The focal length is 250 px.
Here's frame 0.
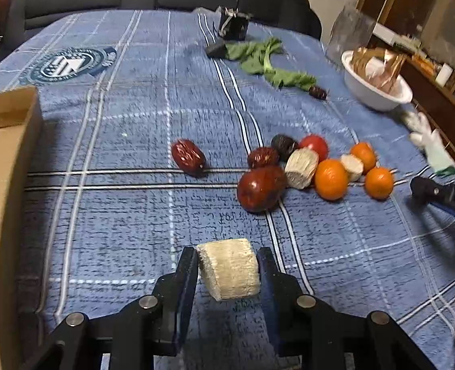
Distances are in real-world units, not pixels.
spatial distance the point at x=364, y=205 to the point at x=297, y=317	18 centimeters
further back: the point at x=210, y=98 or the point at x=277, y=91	The point at x=277, y=91
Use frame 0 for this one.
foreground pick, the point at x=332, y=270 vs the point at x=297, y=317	The point at x=297, y=317
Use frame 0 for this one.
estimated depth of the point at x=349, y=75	36 centimeters
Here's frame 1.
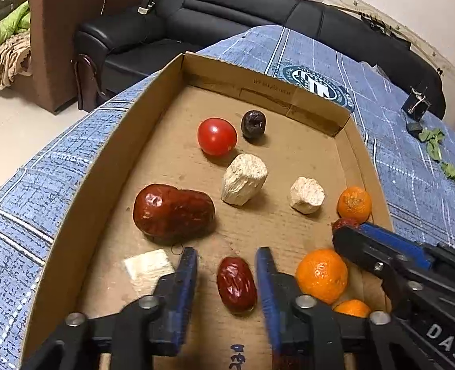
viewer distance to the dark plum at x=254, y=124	21 centimeters
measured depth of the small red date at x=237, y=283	12 centimeters
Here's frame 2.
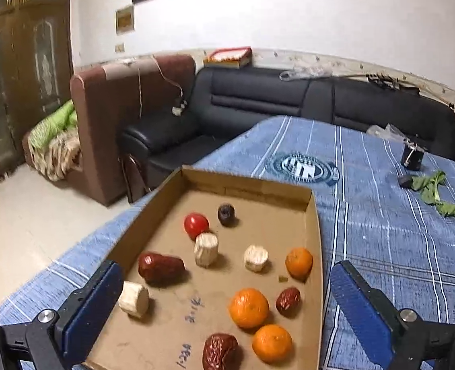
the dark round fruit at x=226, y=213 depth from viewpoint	32 centimeters
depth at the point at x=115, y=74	128 centimeters
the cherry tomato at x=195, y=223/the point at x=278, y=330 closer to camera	The point at x=278, y=330
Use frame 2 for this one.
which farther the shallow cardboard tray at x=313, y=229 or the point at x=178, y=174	The point at x=178, y=174
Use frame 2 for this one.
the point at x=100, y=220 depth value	150 centimeters
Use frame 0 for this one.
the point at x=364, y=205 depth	22 centimeters
